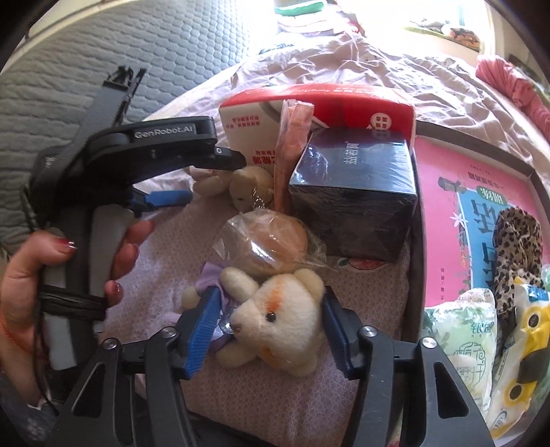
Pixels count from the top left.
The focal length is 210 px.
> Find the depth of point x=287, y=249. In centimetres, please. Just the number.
11.7
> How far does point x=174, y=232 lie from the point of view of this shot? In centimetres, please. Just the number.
19.7
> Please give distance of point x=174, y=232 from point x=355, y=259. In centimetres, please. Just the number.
16.8
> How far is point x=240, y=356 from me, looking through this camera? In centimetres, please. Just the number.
11.2
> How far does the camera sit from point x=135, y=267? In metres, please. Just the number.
0.182
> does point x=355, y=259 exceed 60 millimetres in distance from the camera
Yep
